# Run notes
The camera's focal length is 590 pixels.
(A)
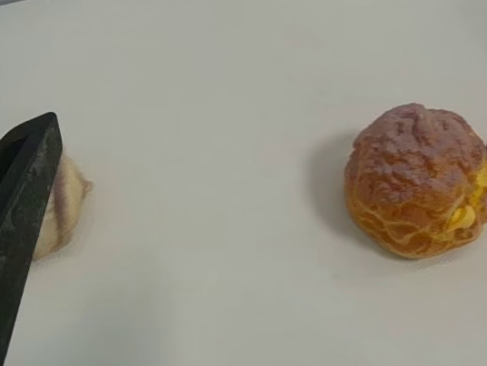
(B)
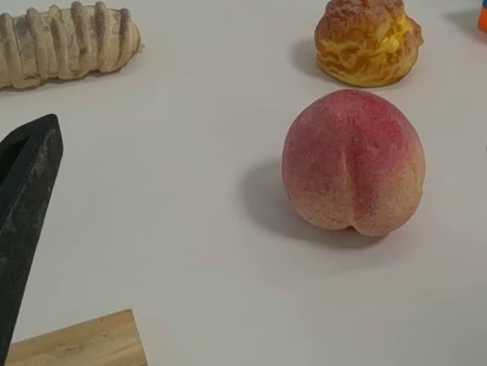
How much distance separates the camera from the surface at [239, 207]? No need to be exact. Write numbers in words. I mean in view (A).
Thirteen inches.

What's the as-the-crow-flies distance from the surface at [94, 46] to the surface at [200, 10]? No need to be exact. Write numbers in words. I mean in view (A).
Three inches.

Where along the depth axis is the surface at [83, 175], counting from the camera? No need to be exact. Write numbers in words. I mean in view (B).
Fourteen inches.

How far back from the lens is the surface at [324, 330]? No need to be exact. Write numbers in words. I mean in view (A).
Twelve inches.

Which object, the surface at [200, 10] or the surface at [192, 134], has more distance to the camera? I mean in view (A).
The surface at [200, 10].

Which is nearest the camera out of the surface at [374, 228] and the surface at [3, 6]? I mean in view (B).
The surface at [374, 228].

